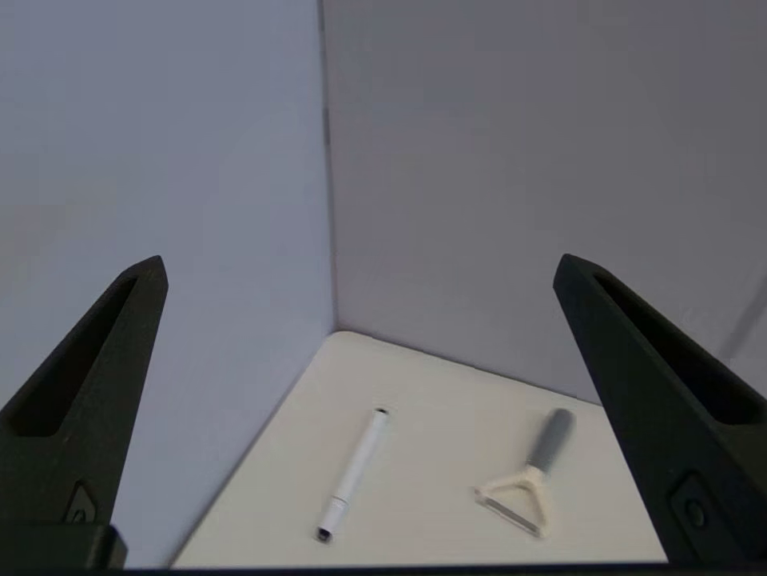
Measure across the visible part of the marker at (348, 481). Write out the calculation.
Physical span: about 15.9 cm
Opposite edges: (321, 541), (383, 408)
Span in the image = sqrt((383 - 321)^2 + (541 - 408)^2) = 147 px
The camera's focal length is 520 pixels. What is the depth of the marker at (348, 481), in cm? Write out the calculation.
Depth = focal length * physical span / span in the image = 520 * 15.9 / 147 = 56.2 cm
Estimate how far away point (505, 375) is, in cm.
62.2
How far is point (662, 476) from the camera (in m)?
0.082
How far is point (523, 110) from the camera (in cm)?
43.9
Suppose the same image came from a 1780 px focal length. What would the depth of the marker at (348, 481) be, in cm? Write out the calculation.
Depth = focal length * physical span / span in the image = 1780 * 15.9 / 147 = 192.5 cm
